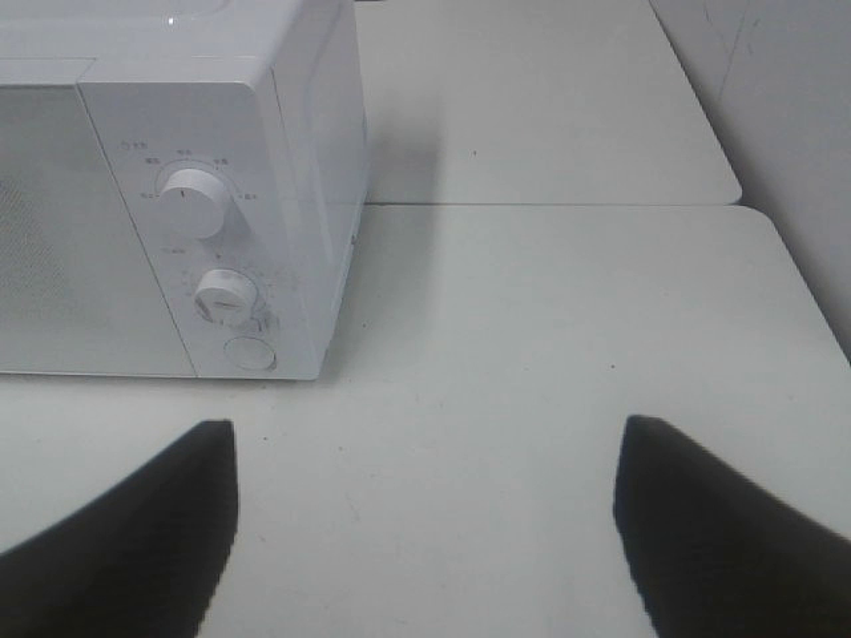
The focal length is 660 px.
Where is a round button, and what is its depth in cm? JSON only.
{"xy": [249, 352], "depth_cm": 48.1}
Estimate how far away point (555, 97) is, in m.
0.845
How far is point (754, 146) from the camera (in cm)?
71.7
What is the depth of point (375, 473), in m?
0.457
